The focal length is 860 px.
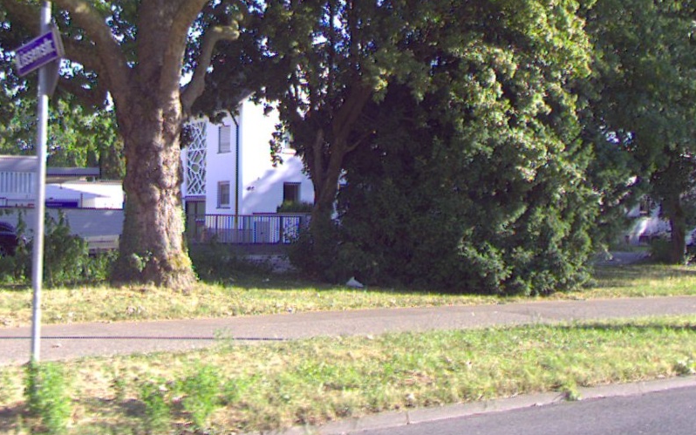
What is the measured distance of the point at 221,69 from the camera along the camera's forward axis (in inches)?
889

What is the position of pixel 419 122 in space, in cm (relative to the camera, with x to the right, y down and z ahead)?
(158, -213, 2049)

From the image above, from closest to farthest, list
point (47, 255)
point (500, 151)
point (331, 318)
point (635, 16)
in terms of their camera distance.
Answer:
point (331, 318), point (47, 255), point (500, 151), point (635, 16)

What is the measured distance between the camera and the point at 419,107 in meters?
20.1

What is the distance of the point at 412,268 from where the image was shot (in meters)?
18.8

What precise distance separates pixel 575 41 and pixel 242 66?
306 inches

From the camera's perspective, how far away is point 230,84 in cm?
2041

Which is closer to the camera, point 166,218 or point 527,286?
point 166,218

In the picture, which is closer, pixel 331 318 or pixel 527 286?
pixel 331 318

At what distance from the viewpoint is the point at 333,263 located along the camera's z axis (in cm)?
1858

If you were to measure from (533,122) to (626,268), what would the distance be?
25.4 feet

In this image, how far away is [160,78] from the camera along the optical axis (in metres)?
14.8

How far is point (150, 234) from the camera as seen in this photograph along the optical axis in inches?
593

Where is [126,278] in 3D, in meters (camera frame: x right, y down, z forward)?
(-3.90, 1.05, 14.83)

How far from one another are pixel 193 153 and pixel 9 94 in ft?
96.4

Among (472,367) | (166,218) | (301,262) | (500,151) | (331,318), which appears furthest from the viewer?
(301,262)

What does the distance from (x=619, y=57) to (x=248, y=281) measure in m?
12.5

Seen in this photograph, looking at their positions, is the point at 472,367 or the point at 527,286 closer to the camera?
the point at 472,367

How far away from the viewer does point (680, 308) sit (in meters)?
15.1

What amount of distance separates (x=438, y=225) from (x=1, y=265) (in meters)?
8.78

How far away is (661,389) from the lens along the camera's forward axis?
8658 mm

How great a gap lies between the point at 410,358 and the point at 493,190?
11.8 m

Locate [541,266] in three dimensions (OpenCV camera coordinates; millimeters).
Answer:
(3781, 932, 18349)
